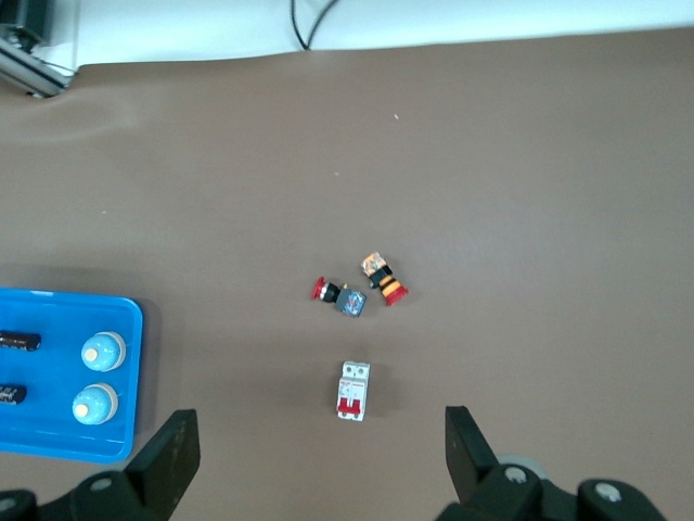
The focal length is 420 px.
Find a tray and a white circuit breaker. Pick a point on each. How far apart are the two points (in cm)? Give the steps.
Tray: at (41, 428), depth ~ 70.0 cm
White circuit breaker: at (355, 371), depth ~ 59.8 cm
Offset in the image plane ~ 54.0 cm
Depth offset = 70.0 - 59.8 = 10.2 cm
Straight-line distance = sqrt(offset in the image plane**2 + depth offset**2) = sqrt(54.0**2 + 10.2**2) = 55.0 cm
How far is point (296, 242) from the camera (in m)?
0.664
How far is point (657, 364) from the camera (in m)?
0.584
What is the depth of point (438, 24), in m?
0.654
